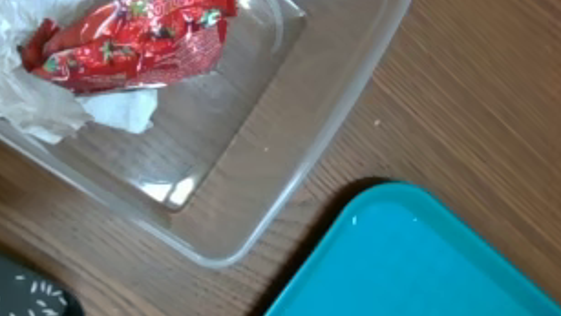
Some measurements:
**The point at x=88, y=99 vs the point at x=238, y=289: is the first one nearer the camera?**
Yes

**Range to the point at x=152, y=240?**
37.1 cm

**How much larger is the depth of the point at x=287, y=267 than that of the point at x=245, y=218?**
10.4 cm

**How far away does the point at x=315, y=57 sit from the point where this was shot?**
37.9 cm

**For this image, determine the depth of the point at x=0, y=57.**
27.3 cm

